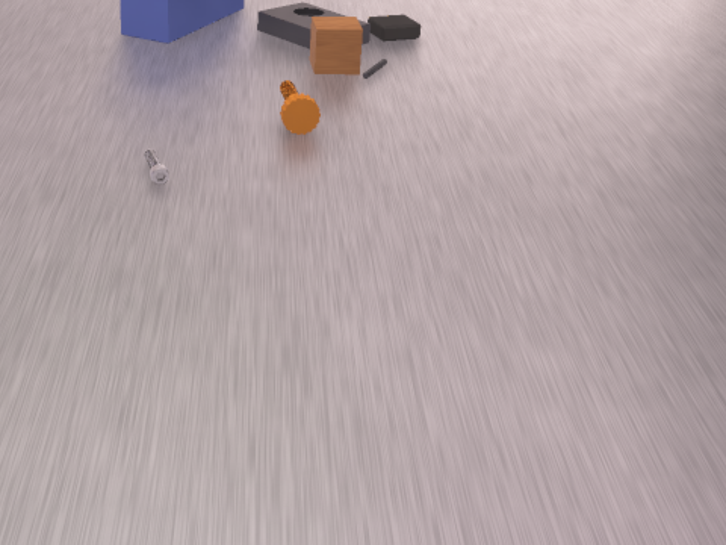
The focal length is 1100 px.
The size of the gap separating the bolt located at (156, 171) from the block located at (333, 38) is 23.4 centimeters.
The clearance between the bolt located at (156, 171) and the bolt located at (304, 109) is 10.5 centimeters.
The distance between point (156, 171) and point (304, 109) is 14.1 centimeters.
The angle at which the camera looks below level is 28 degrees.
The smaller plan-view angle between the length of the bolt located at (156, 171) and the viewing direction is 22 degrees.
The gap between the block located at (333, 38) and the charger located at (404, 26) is 6.8 centimeters.
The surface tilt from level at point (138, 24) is 90 degrees.
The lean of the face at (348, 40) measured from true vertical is 0 degrees.
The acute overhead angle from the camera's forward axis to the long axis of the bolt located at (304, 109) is 15 degrees.
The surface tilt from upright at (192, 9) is 0 degrees.
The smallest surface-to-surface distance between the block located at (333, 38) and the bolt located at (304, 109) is 7.9 centimeters.
